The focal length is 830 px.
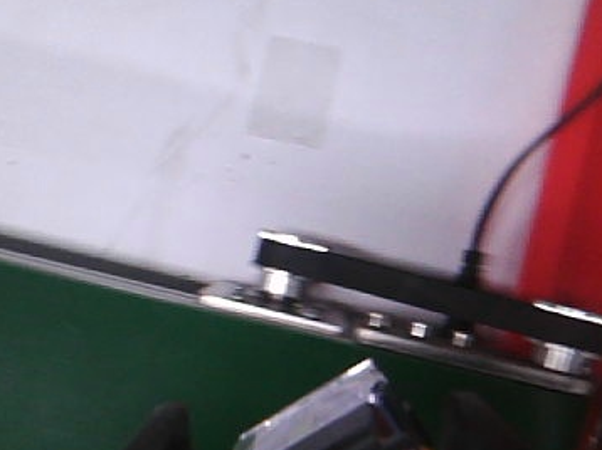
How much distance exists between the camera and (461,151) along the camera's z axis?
32.1cm

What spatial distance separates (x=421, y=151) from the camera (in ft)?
1.051

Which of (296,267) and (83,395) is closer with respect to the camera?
(83,395)

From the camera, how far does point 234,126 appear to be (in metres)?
0.320

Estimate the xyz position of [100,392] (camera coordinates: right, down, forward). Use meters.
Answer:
(-0.060, 0.050, 0.248)

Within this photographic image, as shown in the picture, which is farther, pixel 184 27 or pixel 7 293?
pixel 184 27

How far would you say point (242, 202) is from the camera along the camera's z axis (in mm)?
319

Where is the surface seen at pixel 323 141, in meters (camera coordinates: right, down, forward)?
(0.009, -0.032, 0.320)

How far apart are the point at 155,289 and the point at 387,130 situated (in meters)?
0.118

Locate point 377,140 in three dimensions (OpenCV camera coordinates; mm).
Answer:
(30, -33, 320)

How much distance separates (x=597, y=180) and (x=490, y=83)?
0.056 meters

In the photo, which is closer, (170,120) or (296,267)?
(296,267)

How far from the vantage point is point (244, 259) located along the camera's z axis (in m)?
0.318

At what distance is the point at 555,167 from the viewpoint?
291 mm

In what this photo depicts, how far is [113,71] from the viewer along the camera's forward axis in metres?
0.320

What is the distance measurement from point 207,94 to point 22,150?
0.073 m

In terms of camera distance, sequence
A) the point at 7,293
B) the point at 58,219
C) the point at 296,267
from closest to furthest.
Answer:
the point at 7,293 < the point at 296,267 < the point at 58,219

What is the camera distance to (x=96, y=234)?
1.044 ft

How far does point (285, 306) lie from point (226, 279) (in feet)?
0.205

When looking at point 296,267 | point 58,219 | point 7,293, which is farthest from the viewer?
point 58,219

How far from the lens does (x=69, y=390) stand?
24.8 cm

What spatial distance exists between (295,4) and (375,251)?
0.330ft
